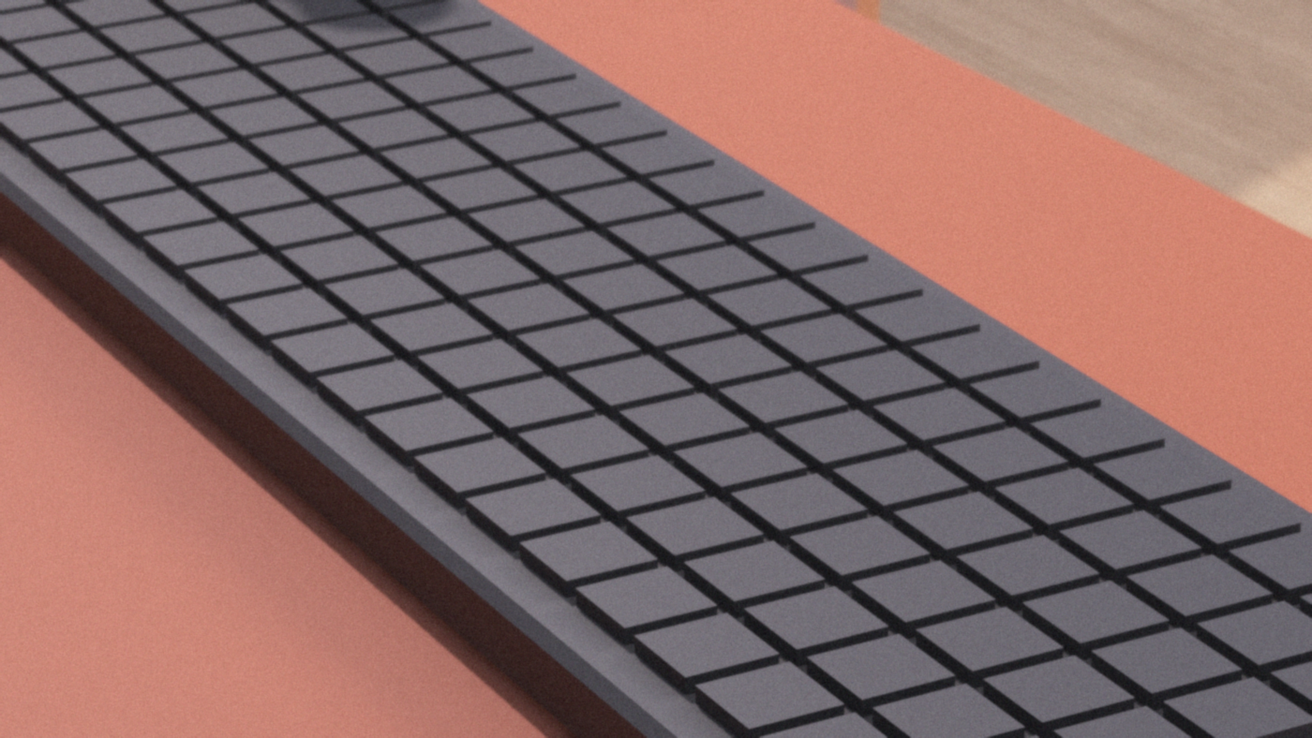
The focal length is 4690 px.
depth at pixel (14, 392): 83.7 cm
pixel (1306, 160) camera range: 336.9 cm
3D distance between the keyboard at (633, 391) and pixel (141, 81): 18.8 cm
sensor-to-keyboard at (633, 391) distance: 79.2 cm
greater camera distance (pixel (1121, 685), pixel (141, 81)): pixel (141, 81)
